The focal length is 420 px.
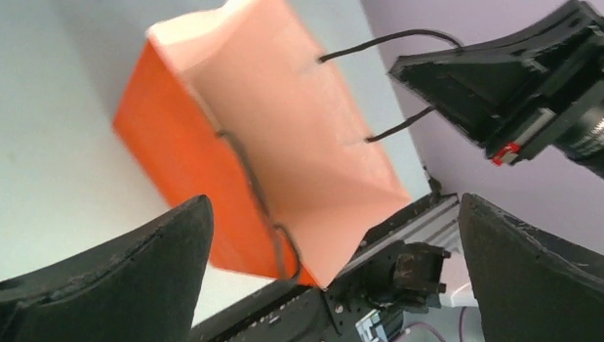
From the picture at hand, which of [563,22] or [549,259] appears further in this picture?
[563,22]

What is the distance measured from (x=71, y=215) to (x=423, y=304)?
17.02 inches

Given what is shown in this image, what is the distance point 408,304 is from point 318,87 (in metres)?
0.368

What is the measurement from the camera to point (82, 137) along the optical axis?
48.1 centimetres

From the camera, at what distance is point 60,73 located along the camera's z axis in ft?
1.581

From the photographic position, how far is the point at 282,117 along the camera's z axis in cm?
32.8

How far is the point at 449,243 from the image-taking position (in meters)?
0.817

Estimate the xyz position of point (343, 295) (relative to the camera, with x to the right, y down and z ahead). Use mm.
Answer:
(64, 185, 629)

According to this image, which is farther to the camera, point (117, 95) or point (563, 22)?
point (117, 95)

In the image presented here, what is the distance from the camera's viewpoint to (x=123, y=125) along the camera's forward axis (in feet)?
1.538

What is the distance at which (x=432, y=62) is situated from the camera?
263 mm

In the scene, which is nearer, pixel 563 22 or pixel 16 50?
pixel 563 22

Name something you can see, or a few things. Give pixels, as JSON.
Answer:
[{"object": "bag", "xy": [246, 144]}]

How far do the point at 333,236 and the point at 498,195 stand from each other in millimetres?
591

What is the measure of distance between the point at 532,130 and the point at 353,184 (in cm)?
13.8

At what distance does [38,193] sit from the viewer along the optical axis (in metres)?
0.446

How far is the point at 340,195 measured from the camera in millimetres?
337

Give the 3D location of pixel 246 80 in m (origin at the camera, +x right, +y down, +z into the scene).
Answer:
(-0.042, -0.069, 0.322)
